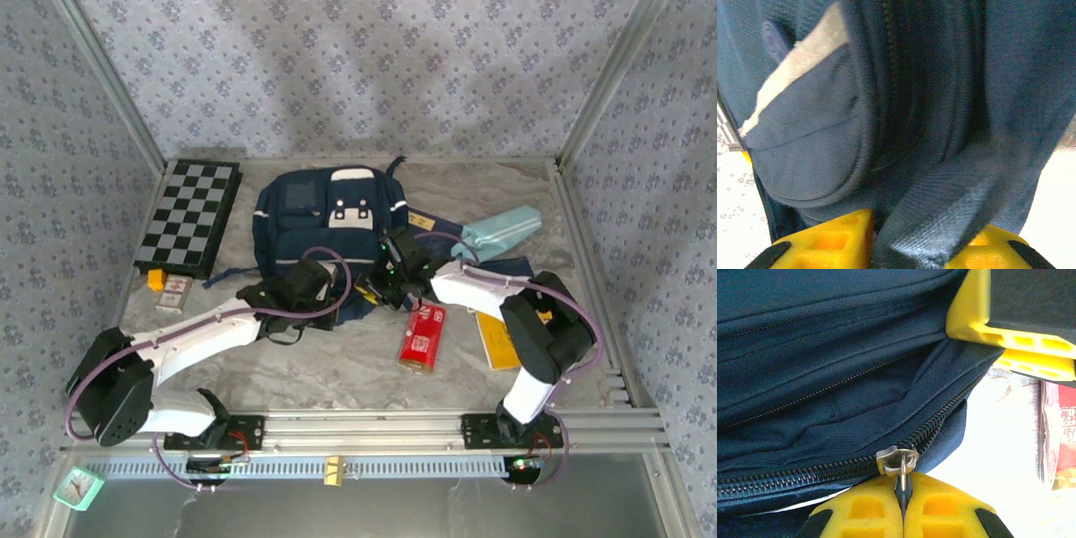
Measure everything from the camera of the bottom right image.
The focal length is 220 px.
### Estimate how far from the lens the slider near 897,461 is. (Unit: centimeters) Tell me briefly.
The range from the camera to the slider near 897,461 is 8.1 centimeters.

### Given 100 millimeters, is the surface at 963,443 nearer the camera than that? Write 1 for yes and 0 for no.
0

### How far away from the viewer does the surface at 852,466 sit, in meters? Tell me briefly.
In camera coordinates, the surface at 852,466 has a depth of 0.078 meters.

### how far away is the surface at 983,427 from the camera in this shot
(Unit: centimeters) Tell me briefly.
The surface at 983,427 is at a depth of 19.7 centimeters.

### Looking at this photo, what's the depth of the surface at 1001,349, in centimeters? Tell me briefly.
In camera coordinates, the surface at 1001,349 has a depth of 10.3 centimeters.

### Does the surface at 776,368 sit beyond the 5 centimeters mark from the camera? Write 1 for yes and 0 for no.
1

